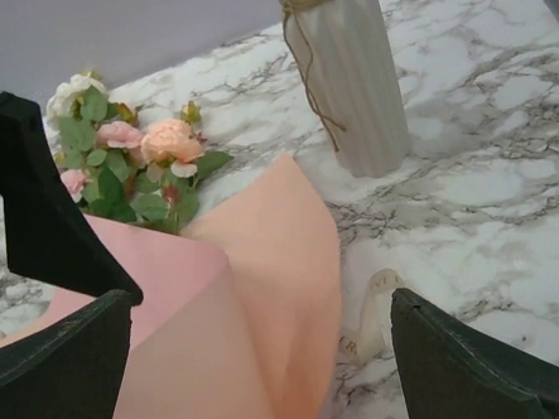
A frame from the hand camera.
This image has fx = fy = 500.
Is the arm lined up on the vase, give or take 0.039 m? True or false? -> False
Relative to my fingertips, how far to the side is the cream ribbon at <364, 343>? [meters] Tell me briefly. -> 0.084 m right or so.
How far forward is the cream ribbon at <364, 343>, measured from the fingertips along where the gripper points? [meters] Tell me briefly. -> Estimated 0.131 m.
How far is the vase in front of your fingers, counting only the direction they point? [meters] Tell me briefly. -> The vase: 0.283 m.
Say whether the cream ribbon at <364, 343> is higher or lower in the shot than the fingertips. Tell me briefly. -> The cream ribbon at <364, 343> is lower in the shot.
